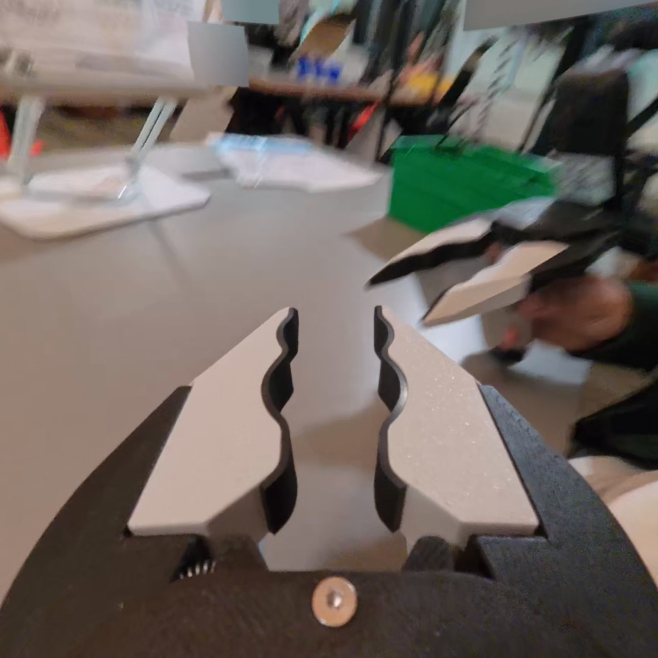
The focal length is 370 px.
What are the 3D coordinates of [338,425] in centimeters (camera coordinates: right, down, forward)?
(0.7, 6.5, 24.4)

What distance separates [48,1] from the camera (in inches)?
12.57

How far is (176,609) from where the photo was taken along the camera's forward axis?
0.158 feet

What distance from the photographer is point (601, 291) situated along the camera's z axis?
267 mm

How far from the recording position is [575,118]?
0.23 m

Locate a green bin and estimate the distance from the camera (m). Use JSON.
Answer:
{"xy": [450, 186], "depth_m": 0.496}

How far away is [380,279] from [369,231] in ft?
0.97

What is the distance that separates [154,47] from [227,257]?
209 millimetres

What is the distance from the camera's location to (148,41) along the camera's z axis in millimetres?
382

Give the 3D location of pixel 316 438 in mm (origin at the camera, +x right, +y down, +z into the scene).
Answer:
(-7, 70, 233)

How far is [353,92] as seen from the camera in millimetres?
2678

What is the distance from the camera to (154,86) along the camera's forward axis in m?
0.39

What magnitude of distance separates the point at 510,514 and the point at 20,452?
0.788ft

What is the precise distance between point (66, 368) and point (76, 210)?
265 millimetres

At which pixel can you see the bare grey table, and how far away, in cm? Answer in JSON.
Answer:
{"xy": [89, 384], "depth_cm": 24.4}

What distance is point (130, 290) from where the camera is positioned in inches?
13.16
